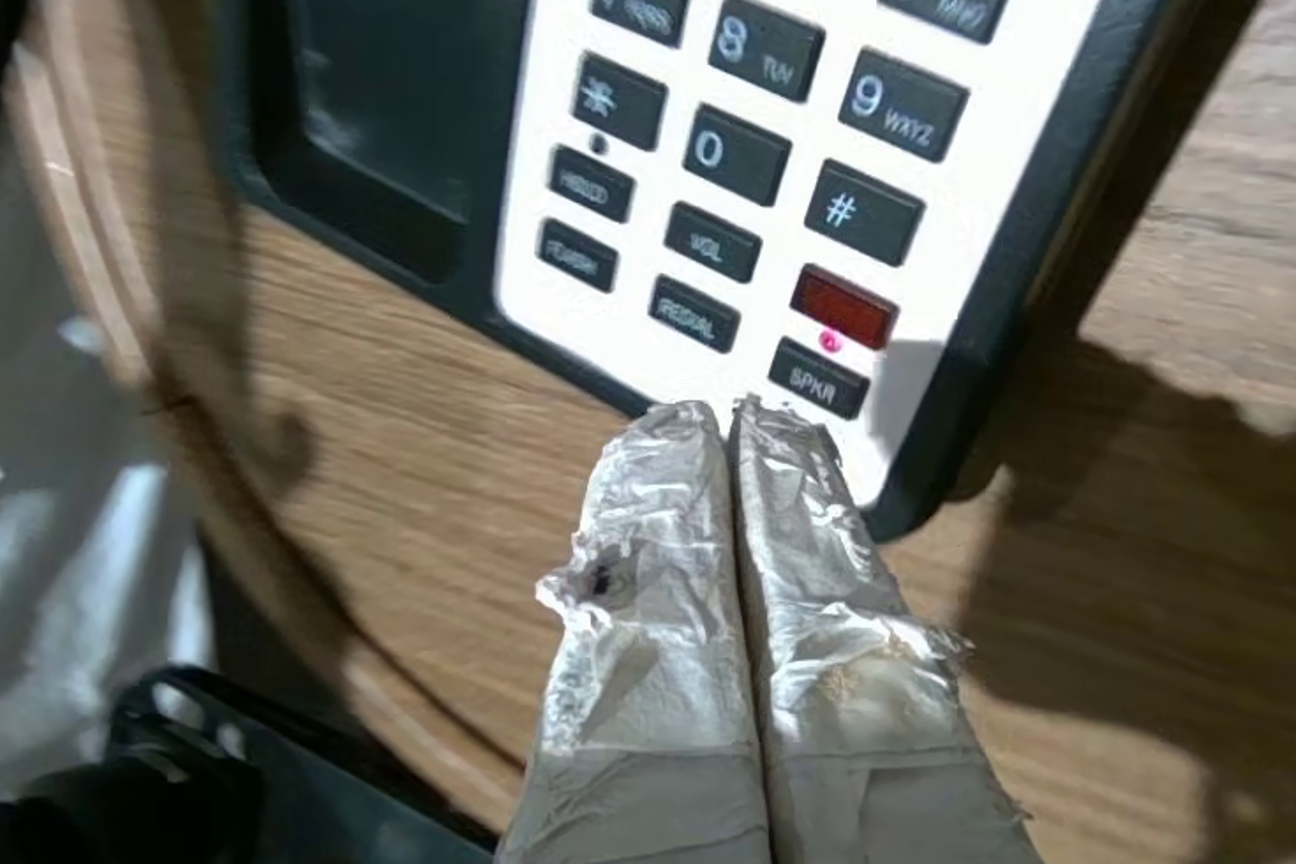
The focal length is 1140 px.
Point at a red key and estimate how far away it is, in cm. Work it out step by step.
Position in the image: (843, 305)
Edges: (797, 284), (892, 331)
Apparent size = sqrt((892 - 797)^2 + (331 - 284)^2) = 106 px
Real size: about 1.5 cm
Depth = focal length * real size / apparent size = 1140 * 1.5 / 106 = 16.1 cm
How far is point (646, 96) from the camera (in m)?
0.156
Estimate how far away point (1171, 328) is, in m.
0.168
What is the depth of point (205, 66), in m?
0.249
